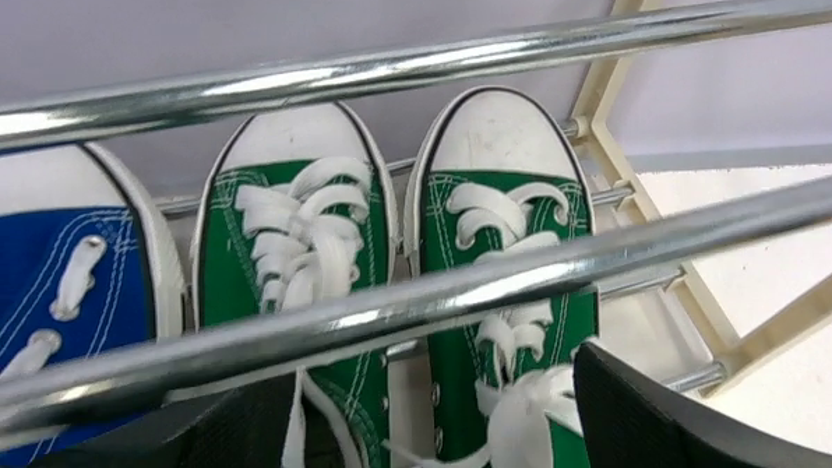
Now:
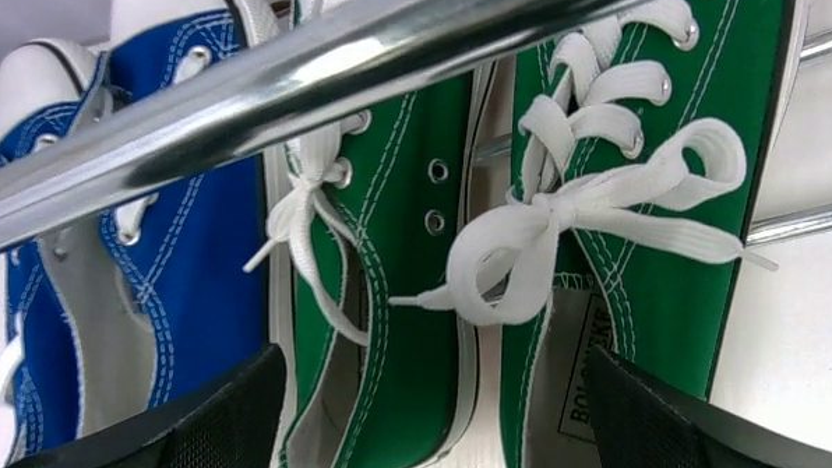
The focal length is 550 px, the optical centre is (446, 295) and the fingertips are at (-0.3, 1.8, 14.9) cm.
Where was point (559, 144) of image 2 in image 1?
[509, 350]
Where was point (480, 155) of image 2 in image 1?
[389, 351]
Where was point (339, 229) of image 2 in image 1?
[326, 402]
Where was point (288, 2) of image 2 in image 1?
[183, 210]
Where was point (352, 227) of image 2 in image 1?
[337, 398]
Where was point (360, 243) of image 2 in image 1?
[352, 412]
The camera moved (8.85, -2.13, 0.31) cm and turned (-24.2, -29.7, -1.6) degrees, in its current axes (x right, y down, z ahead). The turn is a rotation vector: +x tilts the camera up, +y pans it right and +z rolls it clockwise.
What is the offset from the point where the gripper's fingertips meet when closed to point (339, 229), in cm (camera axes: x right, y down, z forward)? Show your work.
Same point in image 1: (326, 402)
Lens distortion: small
Without the rotation = (326, 402) rotated by (24.2, 29.7, 1.6) degrees = (624, 161)
Shift in x = 624 - 339 = 285 px
Pixels from centre = 624 - 446 = 178 px
Depth = (focal length * move right - pixels from centre * move ahead) / shift = (550 * 8.85 - 178 * 0.31) / 285 = (4867.5 - 55.18) / 285 = 4812.32 / 285 = 16.9 cm
Right of the camera = (x - centre x) * depth / focal length = (339 - 446) * 16.9 / 550 = -3.3 cm
Down from the camera = (y - centre y) * depth / focal length = (229 - 295) * 16.9 / 550 = -2.0 cm
Offset = (right, down, depth) - fingertips = (-3.3, -2.0, 16.9) - (-0.3, 1.8, 14.9) = (-3.0, -3.8, 2.0) cm
Would closing now pinch that exact spot? no
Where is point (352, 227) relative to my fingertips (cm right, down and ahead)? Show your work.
Same point in image 1: (337, 398)
Lens distortion: small
Without the rotation = (337, 398) rotated by (24.2, 29.7, 1.6) degrees = (636, 157)
Shift in x = 636 - 352 = 284 px
Pixels from centre = 636 - 446 = 190 px
Depth = (focal length * move right - pixels from centre * move ahead) / shift = (550 * 8.85 - 190 * 0.31) / 284 = (4867.5 - 58.9) / 284 = 4808.6 / 284 = 16.9 cm
Right of the camera = (x - centre x) * depth / focal length = (352 - 446) * 16.9 / 550 = -2.9 cm
Down from the camera = (y - centre y) * depth / focal length = (227 - 295) * 16.9 / 550 = -2.1 cm
Offset = (right, down, depth) - fingertips = (-2.9, -2.1, 16.9) - (-0.3, 1.8, 14.9) = (-2.6, -3.9, 2.0) cm
Would closing now pinch that exact spot? no
